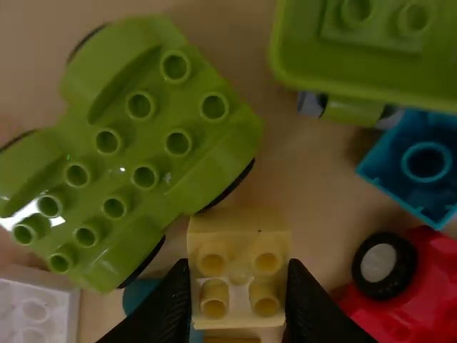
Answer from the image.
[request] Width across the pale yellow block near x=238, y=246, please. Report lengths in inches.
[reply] Best guess: 1.2 in.
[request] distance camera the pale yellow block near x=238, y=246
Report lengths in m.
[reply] Close to 0.086 m.
